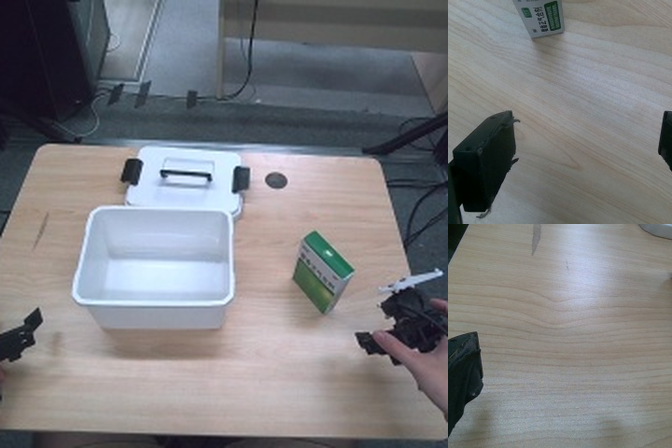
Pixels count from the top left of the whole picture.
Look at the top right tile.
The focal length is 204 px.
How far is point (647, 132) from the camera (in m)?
0.161
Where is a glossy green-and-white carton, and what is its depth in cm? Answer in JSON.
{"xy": [540, 17], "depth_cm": 13.3}
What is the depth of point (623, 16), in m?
0.167
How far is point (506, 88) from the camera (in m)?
0.161
